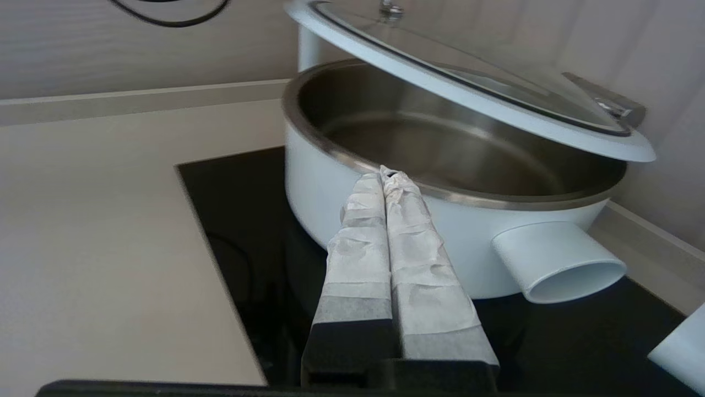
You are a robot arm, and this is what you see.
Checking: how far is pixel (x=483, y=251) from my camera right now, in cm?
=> The camera is 25.8 centimetres from pixel (x=483, y=251).
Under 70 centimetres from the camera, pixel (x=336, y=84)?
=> yes
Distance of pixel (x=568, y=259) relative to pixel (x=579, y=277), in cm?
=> 3.0 centimetres
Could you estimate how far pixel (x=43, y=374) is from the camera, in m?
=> Depth: 0.215 metres.
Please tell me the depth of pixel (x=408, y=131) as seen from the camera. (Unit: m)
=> 0.506 metres, roughly.
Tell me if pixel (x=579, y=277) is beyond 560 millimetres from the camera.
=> no
